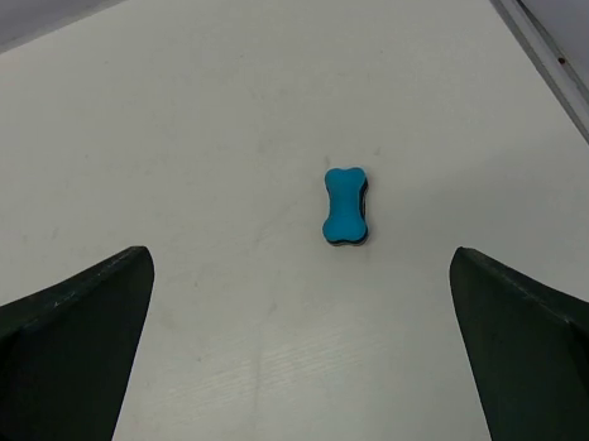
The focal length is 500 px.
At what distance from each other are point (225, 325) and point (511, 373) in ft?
1.233

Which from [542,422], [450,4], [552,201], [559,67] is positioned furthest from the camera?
[450,4]

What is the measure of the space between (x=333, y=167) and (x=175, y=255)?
17.8cm

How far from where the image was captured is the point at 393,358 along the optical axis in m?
0.419

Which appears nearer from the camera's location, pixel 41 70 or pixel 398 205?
pixel 398 205

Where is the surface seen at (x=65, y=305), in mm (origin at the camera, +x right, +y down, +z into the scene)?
(-45, 17, 99)

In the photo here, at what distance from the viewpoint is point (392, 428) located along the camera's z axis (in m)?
0.402

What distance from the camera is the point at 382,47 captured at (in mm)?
522

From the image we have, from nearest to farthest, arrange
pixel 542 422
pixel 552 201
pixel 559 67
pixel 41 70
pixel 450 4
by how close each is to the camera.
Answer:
pixel 542 422
pixel 552 201
pixel 559 67
pixel 450 4
pixel 41 70

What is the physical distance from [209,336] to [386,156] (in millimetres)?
237

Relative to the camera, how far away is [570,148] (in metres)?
0.443

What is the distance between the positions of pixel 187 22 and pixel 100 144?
18.5 cm

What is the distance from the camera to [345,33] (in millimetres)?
539

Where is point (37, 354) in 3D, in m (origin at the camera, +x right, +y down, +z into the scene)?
(-0.045, 0.023, 0.089)

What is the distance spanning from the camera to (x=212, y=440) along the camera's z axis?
1.411ft

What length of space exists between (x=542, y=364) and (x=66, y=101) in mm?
622

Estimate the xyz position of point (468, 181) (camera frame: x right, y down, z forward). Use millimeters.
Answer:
(160, -36, 454)

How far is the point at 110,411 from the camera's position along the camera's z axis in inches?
4.83

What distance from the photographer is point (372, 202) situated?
46.7 cm

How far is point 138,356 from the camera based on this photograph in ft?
1.538

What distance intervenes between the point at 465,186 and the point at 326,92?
17.4cm

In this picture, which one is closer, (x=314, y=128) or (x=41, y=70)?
(x=314, y=128)
